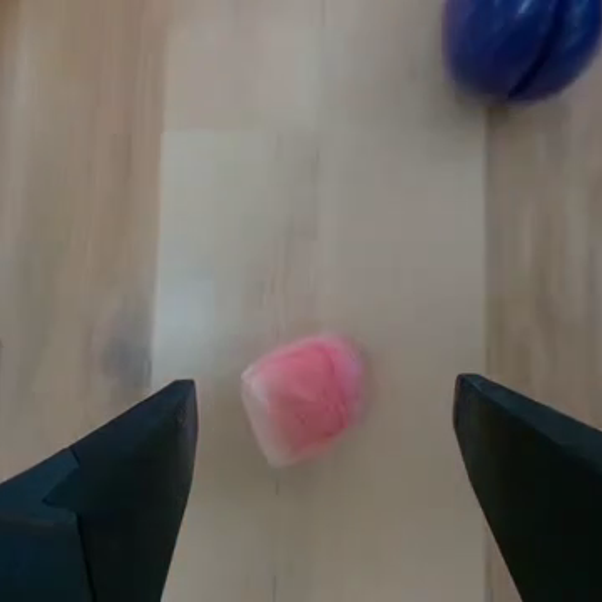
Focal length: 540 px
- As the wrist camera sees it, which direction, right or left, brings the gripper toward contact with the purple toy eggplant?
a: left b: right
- b
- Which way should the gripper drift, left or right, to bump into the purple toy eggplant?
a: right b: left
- a
